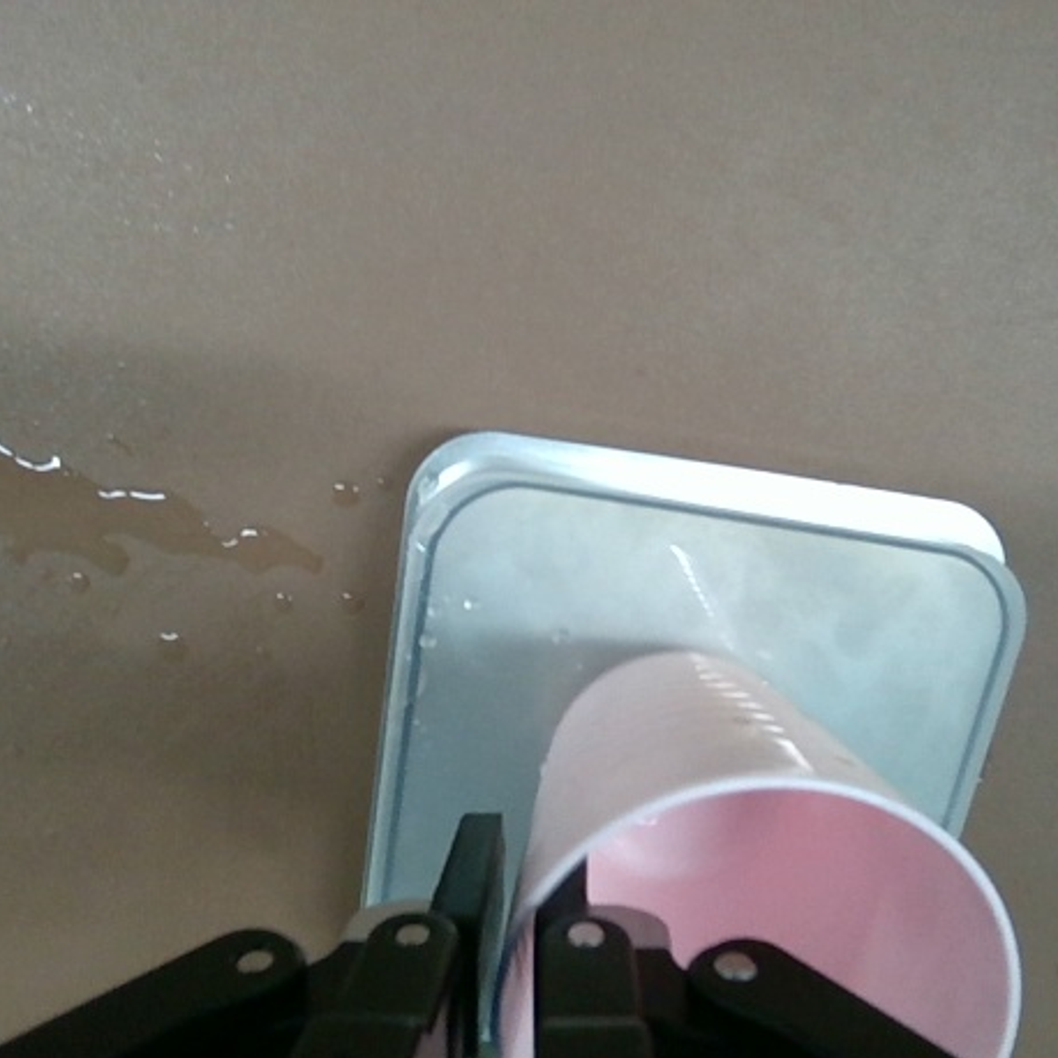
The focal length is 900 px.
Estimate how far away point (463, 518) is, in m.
0.190
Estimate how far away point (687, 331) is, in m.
0.218
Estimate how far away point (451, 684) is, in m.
0.201
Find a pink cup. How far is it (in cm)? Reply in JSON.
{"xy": [717, 814], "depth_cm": 22.2}
